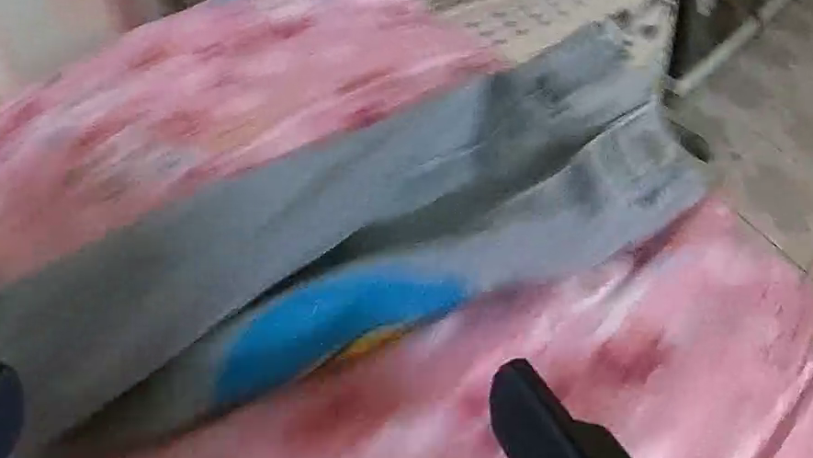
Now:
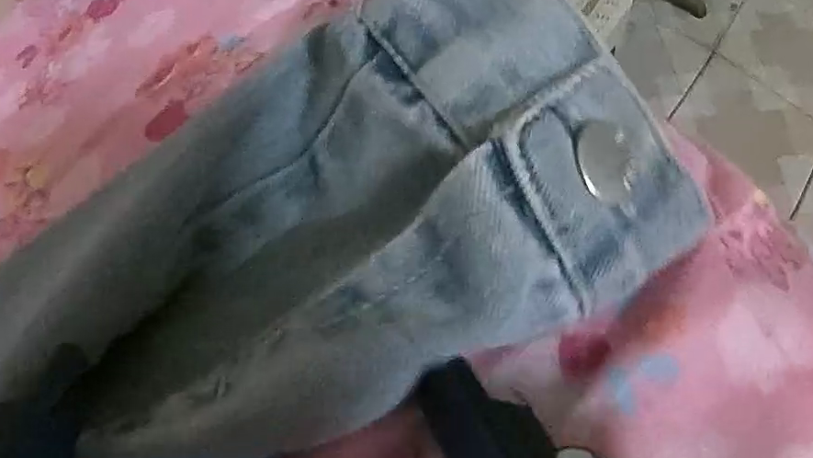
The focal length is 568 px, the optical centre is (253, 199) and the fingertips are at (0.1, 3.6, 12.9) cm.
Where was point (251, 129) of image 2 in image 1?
[452, 119]
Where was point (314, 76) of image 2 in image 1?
[492, 98]
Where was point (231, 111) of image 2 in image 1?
[441, 106]
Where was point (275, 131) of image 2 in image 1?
[464, 125]
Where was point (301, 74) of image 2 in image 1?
[484, 96]
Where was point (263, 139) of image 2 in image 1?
[458, 127]
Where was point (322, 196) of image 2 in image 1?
[493, 164]
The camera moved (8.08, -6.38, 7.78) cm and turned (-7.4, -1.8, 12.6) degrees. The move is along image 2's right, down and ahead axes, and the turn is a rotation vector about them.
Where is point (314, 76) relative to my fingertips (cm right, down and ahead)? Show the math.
In image 1: (492, 98)
Lens distortion: too large to triangulate
Depth by eye ≈ 14.3 cm
Right of the camera = (x − centre x) × depth / focal length = (314 − 253) × 14.3 / 568 = 1.5 cm
Down from the camera = (y − centre y) × depth / focal length = (76 − 199) × 14.3 / 568 = -3.1 cm
Offset = (right, down, depth) − fingertips = (1.5, -3.1, 14.3) − (0.1, 3.6, 12.9) = (1.4, -6.7, 1.4) cm
Would closing now pinch that exact spot? no
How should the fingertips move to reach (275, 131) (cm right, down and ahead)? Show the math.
In image 1: (464, 125)
Lens distortion: too large to triangulate
Depth by eye ≈ 14.6 cm
Right of the camera = (x − centre x) × depth / focal length = (275 − 253) × 14.6 / 568 = 0.6 cm
Down from the camera = (y − centre y) × depth / focal length = (131 − 199) × 14.6 / 568 = -1.7 cm
Offset = (right, down, depth) − fingertips = (0.6, -1.7, 14.6) − (0.1, 3.6, 12.9) = (0.5, -5.3, 1.7) cm
Would closing now pinch that exact spot? no
